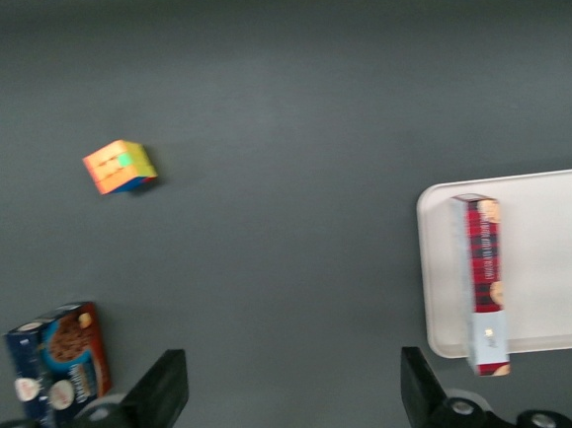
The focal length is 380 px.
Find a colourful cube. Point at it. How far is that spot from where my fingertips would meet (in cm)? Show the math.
Where the fingertips would meet: pixel (290, 350), depth ~ 16.3 cm
Colourful cube: pixel (120, 166), depth ~ 52.3 cm
Ahead = object depth - fingertip depth = 52.3 - 16.3 = 36.0 cm
Right of the fingertips ~ -26.1 cm
Down from the fingertips ~ -13.8 cm
Straight-line distance = sqrt(ahead**2 + right**2 + down**2) = sqrt(36.0**2 + (-26.1)**2 + (-13.8)**2) = 46.6 cm
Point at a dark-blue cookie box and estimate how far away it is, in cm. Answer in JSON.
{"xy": [56, 364], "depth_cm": 53.5}
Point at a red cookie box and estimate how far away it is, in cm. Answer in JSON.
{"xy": [484, 277], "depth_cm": 47.9}
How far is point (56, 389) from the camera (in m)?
0.531
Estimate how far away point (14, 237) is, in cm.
60.6
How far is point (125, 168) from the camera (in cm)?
52.3
